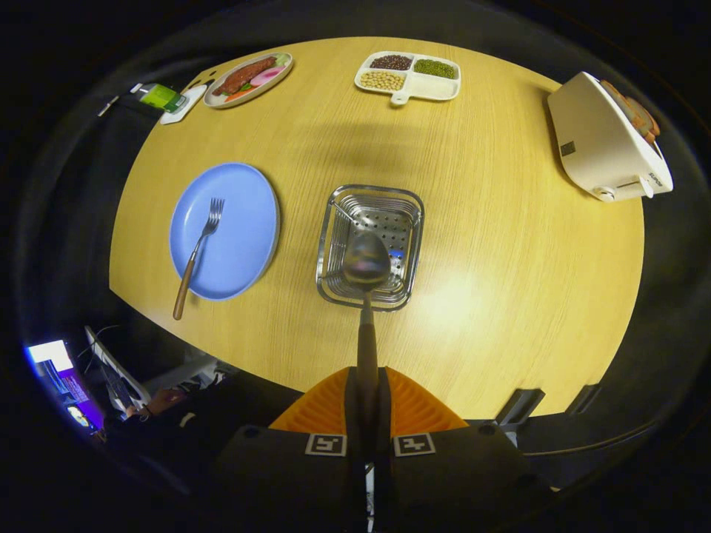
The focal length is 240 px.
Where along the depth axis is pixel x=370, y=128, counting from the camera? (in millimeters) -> 276 mm.
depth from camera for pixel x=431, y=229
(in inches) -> The camera is 10.5 in from pixel x=431, y=229.
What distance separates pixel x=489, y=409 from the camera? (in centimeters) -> Around 25.9 cm.
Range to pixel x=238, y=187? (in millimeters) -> Approximately 301 mm.
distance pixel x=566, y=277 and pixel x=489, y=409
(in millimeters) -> About 247 mm.
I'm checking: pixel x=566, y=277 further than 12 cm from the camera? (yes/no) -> yes
